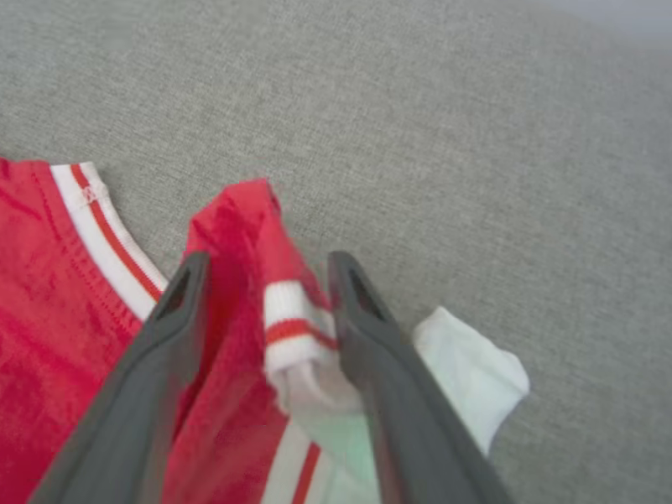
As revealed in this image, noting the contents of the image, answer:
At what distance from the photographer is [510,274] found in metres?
0.168

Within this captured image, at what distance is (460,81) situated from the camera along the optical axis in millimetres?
196

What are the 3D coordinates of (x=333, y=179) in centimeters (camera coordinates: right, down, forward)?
(-0.1, -2.9, 16.6)

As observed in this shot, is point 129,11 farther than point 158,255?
Yes

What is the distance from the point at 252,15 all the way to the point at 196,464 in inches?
7.44

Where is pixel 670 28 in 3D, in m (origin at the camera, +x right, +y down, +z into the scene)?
(0.272, -0.182, 0.364)

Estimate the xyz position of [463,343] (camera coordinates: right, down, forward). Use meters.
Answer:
(0.042, 0.030, 0.147)

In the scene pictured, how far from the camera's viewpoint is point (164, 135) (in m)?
0.158

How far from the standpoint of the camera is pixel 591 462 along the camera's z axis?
0.153 meters

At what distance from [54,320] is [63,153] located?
2.71 inches

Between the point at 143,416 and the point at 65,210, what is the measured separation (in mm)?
106

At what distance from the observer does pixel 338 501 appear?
131 mm

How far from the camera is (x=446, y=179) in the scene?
17.6 centimetres

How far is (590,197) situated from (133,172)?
0.614 feet

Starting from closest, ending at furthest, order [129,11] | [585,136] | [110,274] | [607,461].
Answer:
[110,274], [607,461], [129,11], [585,136]

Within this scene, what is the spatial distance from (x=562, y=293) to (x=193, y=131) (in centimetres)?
15.7

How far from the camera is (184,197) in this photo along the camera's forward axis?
5.98 inches

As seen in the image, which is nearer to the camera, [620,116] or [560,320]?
[560,320]

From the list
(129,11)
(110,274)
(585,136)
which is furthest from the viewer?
(585,136)

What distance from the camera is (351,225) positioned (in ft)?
0.529

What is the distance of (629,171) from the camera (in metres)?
0.197

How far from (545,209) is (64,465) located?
0.600 feet

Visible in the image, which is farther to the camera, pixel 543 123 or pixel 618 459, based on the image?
pixel 543 123
